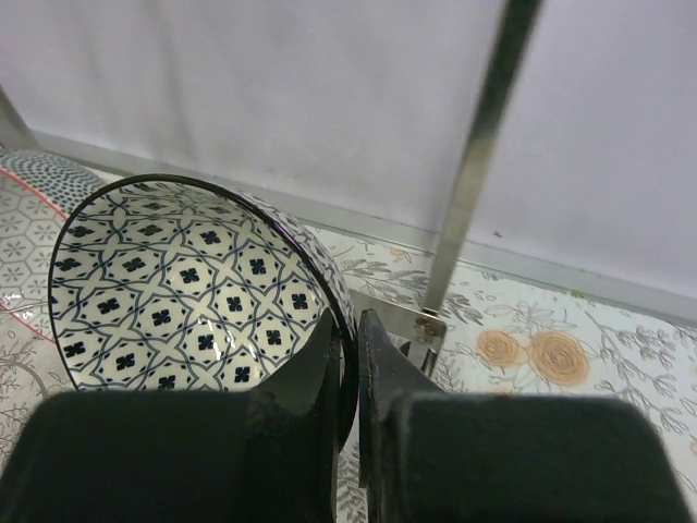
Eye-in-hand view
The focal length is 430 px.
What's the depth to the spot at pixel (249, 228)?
159 millimeters.
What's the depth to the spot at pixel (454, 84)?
256 millimeters.
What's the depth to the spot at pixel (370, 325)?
128 millimeters.
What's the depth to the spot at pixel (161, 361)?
169 millimeters.
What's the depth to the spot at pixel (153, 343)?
169 millimeters.
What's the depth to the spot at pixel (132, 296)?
166 millimeters.
